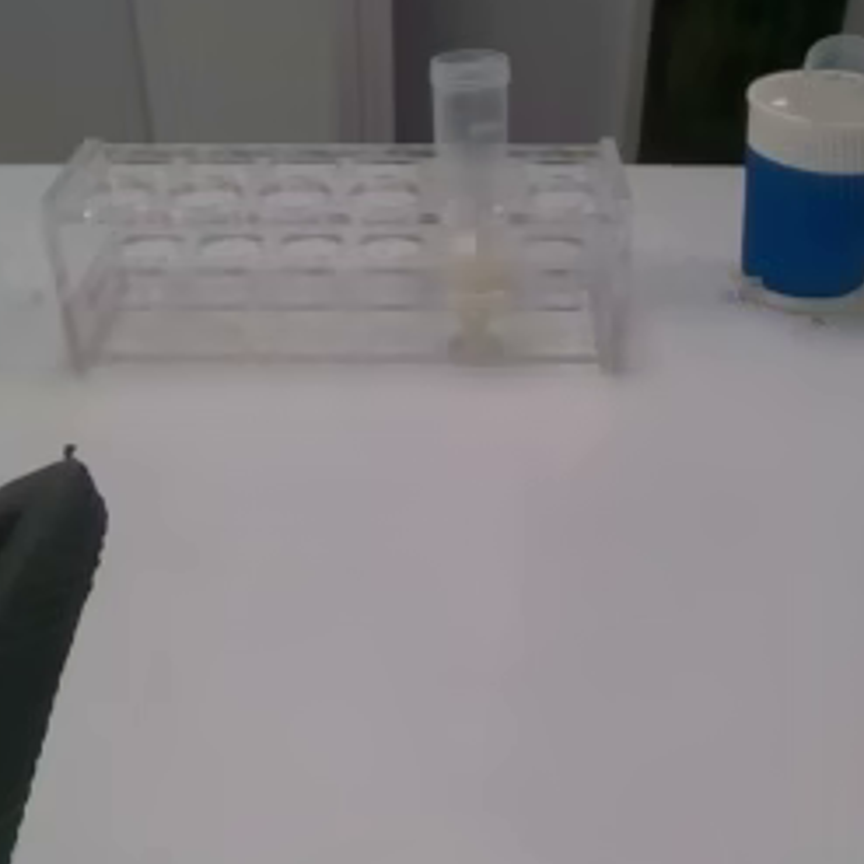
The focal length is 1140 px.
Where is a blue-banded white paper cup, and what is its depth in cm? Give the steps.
Position in the image: (834, 134)
Endpoints: (832, 300), (838, 72)
Size in pixels = √((838 − 832)² + (300 − 72)²) = 228 px
Real size ≈ 9.8 cm
Distance = focal length × real size ÷ size in pixels = 1140 × 9.8 ÷ 228 = 49.0 cm
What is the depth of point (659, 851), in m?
0.30
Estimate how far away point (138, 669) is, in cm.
35.1
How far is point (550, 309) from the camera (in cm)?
50.1
